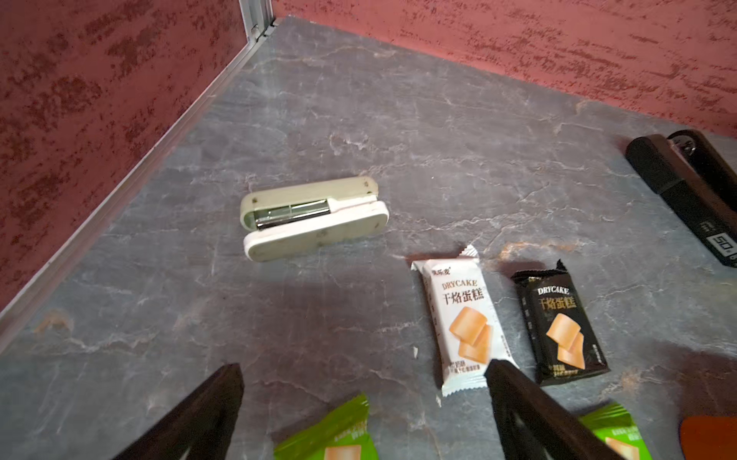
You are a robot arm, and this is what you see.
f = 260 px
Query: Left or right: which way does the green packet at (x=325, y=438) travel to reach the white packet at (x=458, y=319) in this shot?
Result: Right
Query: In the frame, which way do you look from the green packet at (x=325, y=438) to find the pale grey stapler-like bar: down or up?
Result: Up
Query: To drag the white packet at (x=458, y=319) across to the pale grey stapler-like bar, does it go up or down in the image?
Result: Up
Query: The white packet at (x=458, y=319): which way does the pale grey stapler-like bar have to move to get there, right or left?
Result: Right
